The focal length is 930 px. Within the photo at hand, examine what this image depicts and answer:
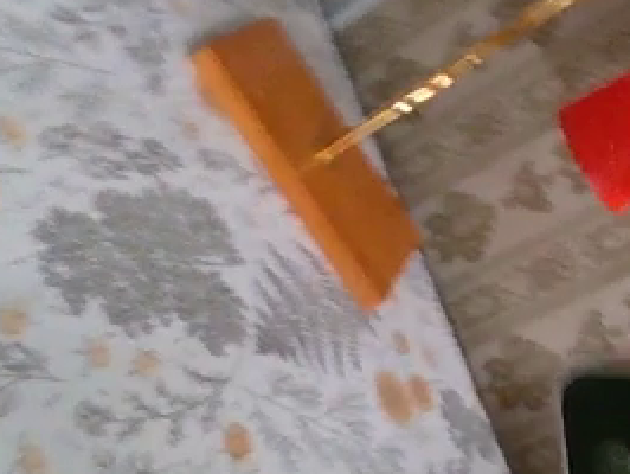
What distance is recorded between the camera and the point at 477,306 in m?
0.80

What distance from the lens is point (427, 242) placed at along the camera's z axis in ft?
2.74

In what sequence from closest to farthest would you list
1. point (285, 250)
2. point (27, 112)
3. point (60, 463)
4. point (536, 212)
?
point (60, 463) → point (27, 112) → point (285, 250) → point (536, 212)

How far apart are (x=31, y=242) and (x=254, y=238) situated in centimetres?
17.8

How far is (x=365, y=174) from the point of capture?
72.0 centimetres

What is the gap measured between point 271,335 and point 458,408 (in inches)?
8.47

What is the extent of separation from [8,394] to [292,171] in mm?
293

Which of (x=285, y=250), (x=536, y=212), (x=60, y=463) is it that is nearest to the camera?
(x=60, y=463)

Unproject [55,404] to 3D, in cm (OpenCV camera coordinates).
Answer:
(-11.1, 7.2, 40.1)

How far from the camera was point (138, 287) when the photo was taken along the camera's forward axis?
1.572 ft

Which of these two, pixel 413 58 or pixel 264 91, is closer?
pixel 264 91

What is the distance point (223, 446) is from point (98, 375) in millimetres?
81

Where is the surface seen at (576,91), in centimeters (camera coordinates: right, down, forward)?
(21.9, -12.1, 76.5)

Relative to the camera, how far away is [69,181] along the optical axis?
477mm

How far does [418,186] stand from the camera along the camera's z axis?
0.84 m

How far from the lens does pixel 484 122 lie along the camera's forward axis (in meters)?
0.81

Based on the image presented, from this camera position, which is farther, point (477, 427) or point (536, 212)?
point (536, 212)

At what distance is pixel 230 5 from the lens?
710 mm

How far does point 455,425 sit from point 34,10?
0.41 metres

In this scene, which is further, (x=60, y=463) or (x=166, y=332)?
(x=166, y=332)

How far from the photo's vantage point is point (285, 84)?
2.237 feet

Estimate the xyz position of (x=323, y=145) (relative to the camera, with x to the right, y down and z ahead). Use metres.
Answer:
(0.007, -0.066, 0.684)

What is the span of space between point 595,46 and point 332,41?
23.2 cm
